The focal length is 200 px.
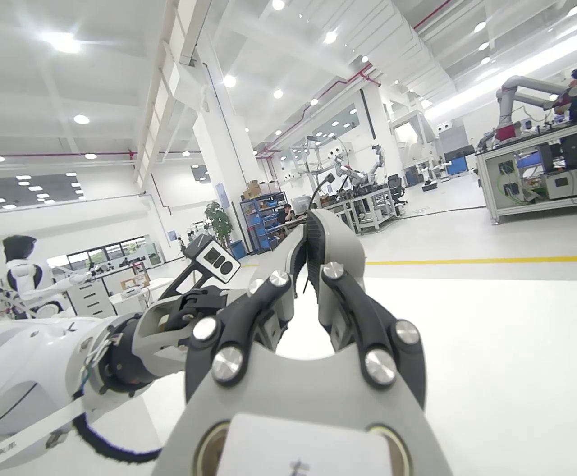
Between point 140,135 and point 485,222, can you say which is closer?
point 485,222

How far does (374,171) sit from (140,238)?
23.377ft

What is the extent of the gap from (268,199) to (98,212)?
17.592 ft

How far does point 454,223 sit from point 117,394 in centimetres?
370.1

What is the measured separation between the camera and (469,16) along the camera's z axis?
432.3cm

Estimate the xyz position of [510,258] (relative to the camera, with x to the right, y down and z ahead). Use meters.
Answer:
(1.760, 0.305, 1.734)

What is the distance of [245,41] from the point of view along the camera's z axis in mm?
3801

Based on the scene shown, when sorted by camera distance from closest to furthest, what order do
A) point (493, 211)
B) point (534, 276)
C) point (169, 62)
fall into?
point (534, 276) → point (493, 211) → point (169, 62)

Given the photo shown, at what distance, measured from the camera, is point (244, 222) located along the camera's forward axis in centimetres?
436.1

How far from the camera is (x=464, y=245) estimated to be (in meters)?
2.23

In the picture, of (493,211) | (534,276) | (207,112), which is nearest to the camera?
(534,276)

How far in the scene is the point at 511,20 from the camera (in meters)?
4.39

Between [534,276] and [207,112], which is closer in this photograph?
[534,276]

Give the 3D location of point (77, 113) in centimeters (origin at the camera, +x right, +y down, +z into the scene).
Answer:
(-495.8, -236.5, 435.5)

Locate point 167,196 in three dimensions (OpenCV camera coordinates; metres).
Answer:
(-4.530, -0.859, 6.532)

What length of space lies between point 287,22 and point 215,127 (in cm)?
227.9

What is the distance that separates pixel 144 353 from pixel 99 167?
342.65 inches

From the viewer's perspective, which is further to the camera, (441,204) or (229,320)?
(441,204)

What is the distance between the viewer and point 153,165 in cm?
650.9

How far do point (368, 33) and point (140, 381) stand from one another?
5.16m

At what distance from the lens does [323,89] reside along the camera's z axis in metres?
5.79

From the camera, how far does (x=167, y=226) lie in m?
6.47

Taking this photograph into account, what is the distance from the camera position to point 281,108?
19.447 feet
